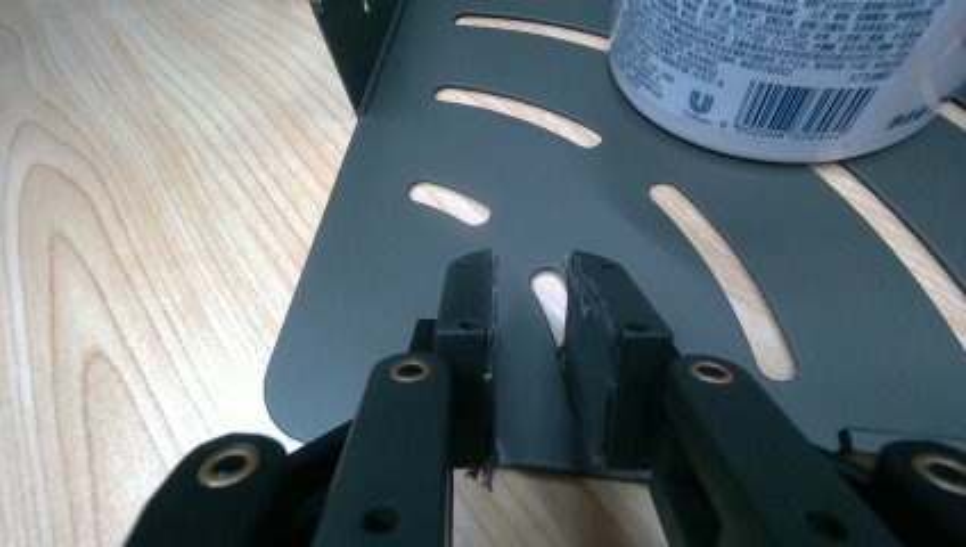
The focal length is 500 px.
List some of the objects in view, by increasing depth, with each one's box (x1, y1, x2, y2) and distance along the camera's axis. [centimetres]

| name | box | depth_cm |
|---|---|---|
| white plastic container | [611, 0, 966, 162] | 10.7 |
| black slotted metal plate | [267, 0, 966, 472] | 13.8 |

